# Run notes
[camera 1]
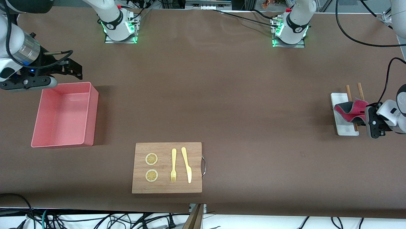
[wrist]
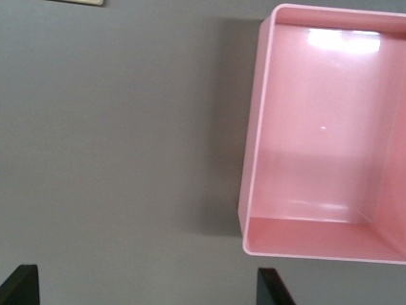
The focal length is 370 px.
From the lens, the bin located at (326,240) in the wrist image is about 55.4 cm away.
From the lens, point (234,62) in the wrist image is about 53.8 cm away.
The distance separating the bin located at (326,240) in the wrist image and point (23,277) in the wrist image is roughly 49.4 cm.
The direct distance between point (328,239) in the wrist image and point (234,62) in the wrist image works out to 29.0 cm.
